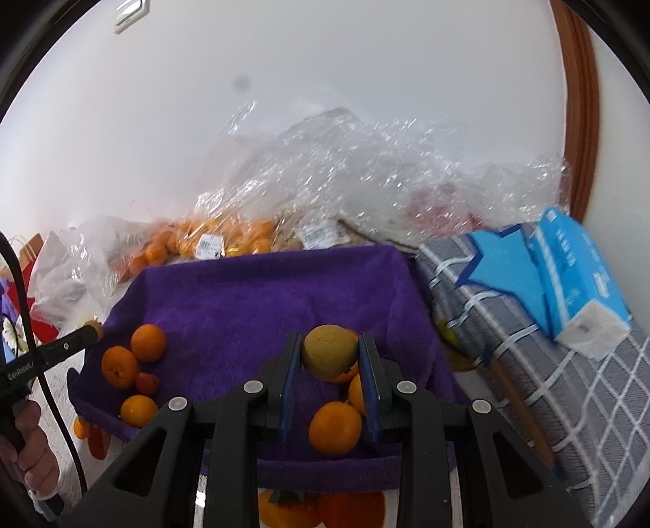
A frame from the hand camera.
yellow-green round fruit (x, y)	(329, 351)
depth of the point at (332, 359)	4 inches
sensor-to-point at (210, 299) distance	10 inches
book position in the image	not in this picture
